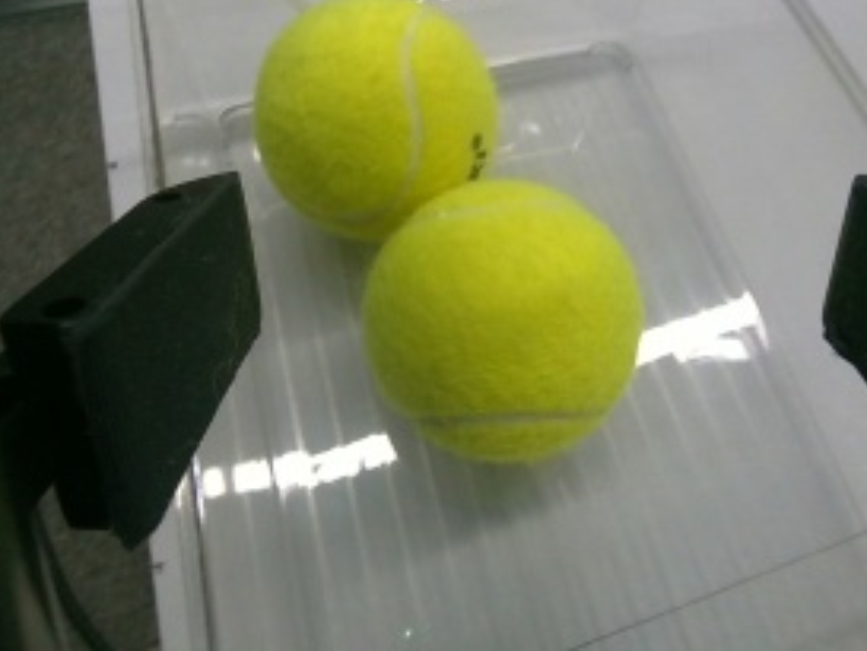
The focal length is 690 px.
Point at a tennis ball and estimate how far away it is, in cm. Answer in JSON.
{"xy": [500, 296], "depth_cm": 14.4}
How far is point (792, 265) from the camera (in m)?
0.225
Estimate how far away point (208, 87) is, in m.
0.227
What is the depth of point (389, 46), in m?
0.162
